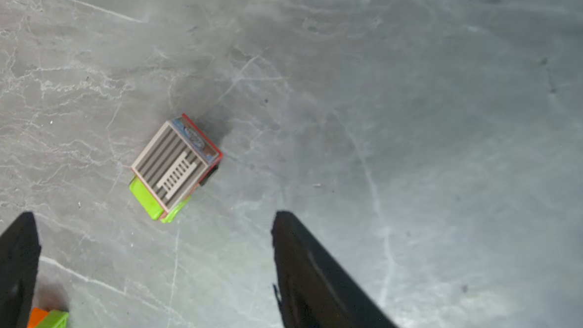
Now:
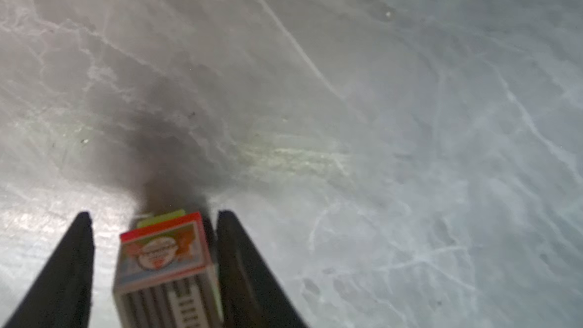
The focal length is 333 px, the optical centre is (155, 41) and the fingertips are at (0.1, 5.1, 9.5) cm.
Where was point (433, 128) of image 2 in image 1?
[198, 4]
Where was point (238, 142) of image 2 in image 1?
[112, 78]
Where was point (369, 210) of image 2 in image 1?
[191, 70]
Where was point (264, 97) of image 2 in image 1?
[112, 47]
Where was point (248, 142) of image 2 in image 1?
[116, 74]
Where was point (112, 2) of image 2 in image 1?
[39, 50]
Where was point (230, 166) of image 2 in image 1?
[114, 93]
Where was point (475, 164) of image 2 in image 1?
[232, 5]
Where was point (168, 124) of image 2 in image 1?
[79, 90]
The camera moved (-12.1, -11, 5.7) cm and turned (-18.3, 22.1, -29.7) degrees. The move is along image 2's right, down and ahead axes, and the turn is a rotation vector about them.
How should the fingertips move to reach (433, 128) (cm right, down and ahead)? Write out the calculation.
Same point in image 1: (198, 4)
Lens distortion: small
Corrected for the turn = (198, 4) rotated by (18.3, -22.1, 29.7) degrees = (114, -114)
Disparity in x = 114 - 433 = -319 px
Pixels from centre = 114 - 155 = -41 px
Depth = (focal length × move right - pixels from centre × move ahead) / disparity = (333 × (-12.1) - (-41) × 5.7) / (-319) = (-4029.3 - (-233.7)) / (-319) = -3795.6 / (-319) = 11.9 cm
Right of the camera ≈ 10.0 cm
Down from the camera ≈ 2.9 cm
From the fingertips = (right, down, depth) - fingertips = (10.0, 2.9, 11.9) - (0.1, 5.1, 9.5) = (9.9, -2.2, 2.4) cm
Is that point where the fingertips would close? no
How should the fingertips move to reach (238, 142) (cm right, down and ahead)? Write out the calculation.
Same point in image 1: (112, 78)
Lens distortion: small
Corrected for the turn = (112, 78) rotated by (18.3, -22.1, 29.7) degrees = (-17, -97)
Disparity in x = -17 - 238 = -255 px
Pixels from centre = -17 - 155 = -172 px
Depth = (focal length × move right - pixels from centre × move ahead) / disparity = (333 × (-12.1) - (-172) × 5.7) / (-255) = (-4029.3 - (-980.4)) / (-255) = -3048.9 / (-255) = 12.0 cm
Right of the camera ≈ 3.0 cm
Down from the camera ≈ 3.4 cm
From the fingertips = (right, down, depth) - fingertips = (3.0, 3.4, 12.0) - (0.1, 5.1, 9.5) = (2.9, -1.7, 2.5) cm
Is that point where the fingertips would close? no
